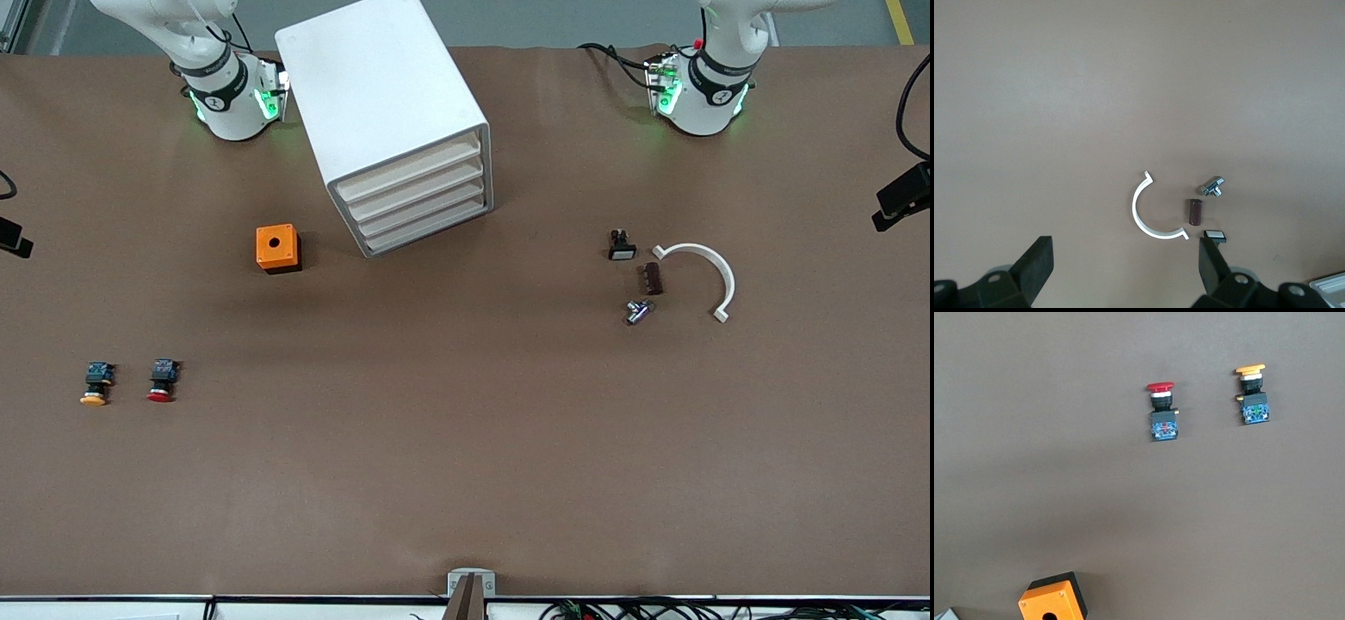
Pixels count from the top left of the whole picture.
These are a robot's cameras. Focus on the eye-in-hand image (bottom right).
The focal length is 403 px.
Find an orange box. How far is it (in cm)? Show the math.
Pixel: (1051, 609)
Opposite edges: (1023, 618), (1082, 603)
Size in the image = √((1082 - 1023)² + (618 - 603)²) = 61 px
True size ≈ 8.5 cm
Depth = focal length × true size / size in the image = 403 × 8.5 / 61 = 56.2 cm
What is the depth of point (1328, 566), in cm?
62.2
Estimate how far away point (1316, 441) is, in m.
0.578
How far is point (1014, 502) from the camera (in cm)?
60.3
